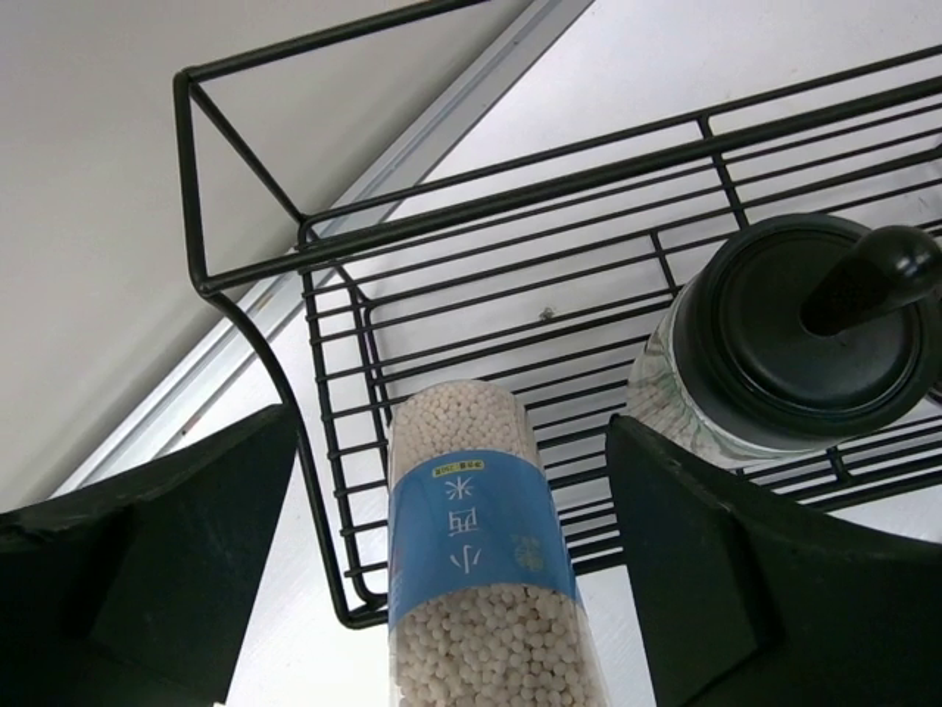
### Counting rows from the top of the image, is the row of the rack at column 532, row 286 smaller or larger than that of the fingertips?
smaller

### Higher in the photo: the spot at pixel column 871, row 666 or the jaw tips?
the jaw tips

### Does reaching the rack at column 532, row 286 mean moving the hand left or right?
right

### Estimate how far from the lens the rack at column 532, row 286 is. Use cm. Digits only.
42.1

